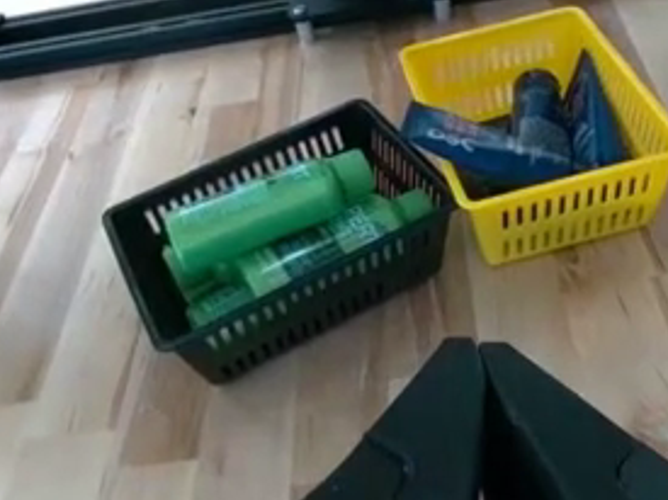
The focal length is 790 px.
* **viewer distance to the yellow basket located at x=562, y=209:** 37cm
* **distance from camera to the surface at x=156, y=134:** 56cm
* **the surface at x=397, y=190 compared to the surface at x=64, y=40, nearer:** The surface at x=397, y=190
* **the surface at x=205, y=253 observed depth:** 36cm
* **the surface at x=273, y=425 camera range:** 36cm
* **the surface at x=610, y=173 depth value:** 35cm
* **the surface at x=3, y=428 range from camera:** 40cm
